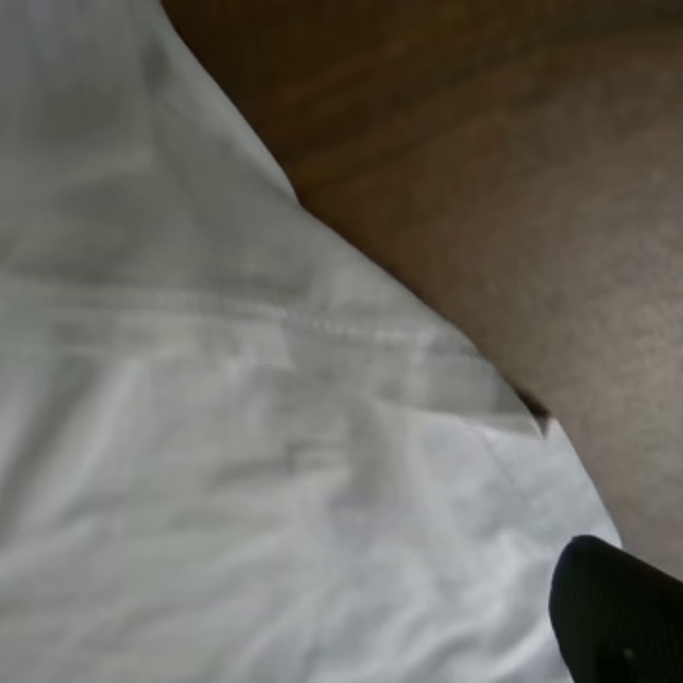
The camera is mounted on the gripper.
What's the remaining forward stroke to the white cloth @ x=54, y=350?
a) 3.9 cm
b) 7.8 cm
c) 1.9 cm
b) 7.8 cm
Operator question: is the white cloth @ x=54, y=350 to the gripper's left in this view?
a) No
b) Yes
b) Yes
